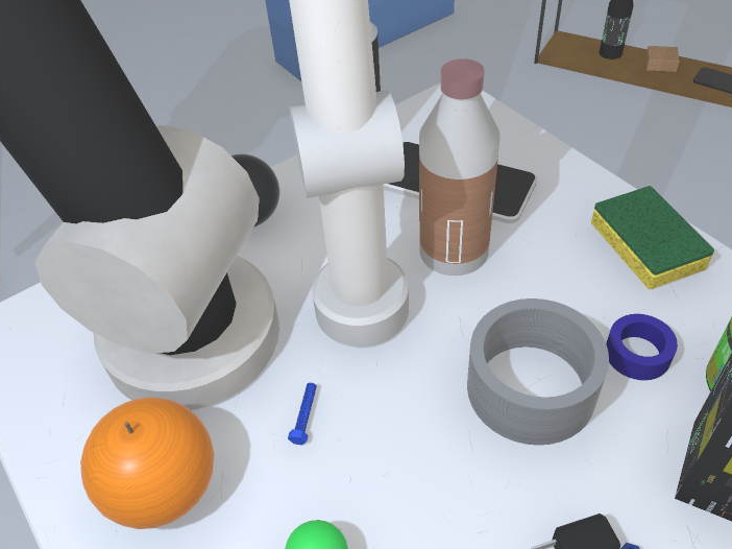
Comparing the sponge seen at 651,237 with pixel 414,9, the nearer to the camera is the sponge seen at 651,237.
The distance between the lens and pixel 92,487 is four hundred forty-seven millimetres.
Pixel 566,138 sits one thousand seven hundred sixty-four millimetres from the camera.
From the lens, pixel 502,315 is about five hundred thirty-two millimetres away.
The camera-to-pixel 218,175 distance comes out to four hundred ninety-seven millimetres.
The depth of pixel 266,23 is two thousand two hundred six millimetres.
